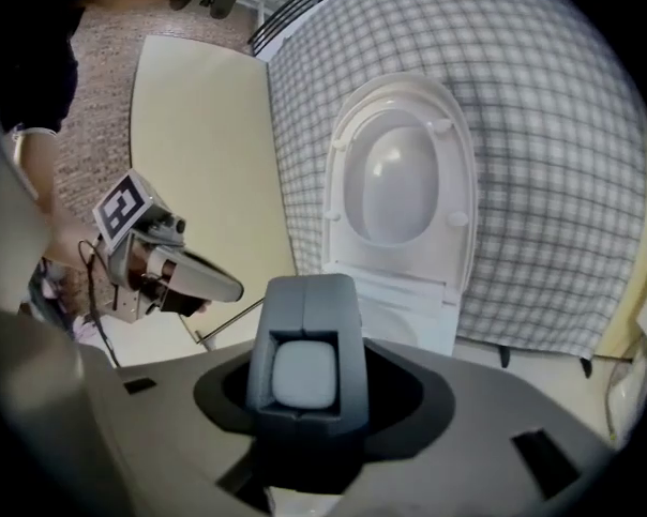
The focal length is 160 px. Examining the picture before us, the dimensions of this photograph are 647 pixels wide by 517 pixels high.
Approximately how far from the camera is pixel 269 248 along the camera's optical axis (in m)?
1.140

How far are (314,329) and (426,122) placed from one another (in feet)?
1.335

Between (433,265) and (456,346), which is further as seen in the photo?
(456,346)

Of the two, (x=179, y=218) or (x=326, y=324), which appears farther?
(x=179, y=218)

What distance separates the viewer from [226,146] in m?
0.755

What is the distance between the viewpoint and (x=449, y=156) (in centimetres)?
23.6

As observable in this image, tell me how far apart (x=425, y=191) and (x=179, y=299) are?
1.637 feet

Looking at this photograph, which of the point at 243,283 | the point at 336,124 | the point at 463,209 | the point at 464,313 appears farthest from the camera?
the point at 243,283

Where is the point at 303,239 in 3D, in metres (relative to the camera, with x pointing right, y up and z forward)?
(-0.136, 0.133, 1.099)

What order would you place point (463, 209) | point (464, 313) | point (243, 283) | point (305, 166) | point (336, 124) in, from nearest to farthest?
point (463, 209) < point (336, 124) < point (464, 313) < point (305, 166) < point (243, 283)

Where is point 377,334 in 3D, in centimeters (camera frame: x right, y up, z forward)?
(13.7, -19.2, 37.7)

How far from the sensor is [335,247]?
0.476 meters

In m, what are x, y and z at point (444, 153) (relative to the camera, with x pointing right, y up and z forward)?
(0.234, 0.203, 0.239)

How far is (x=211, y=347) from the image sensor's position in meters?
0.736

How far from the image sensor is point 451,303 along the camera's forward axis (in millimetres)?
291

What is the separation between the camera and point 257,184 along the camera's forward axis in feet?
3.184

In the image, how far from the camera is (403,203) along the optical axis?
0.373 meters

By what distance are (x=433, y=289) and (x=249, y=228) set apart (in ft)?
3.389

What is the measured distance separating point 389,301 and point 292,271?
1074 mm

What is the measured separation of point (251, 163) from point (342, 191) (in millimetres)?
840

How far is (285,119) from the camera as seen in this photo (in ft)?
2.683

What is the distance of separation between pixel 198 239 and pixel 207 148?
20.49 inches

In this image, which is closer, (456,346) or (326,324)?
(326,324)
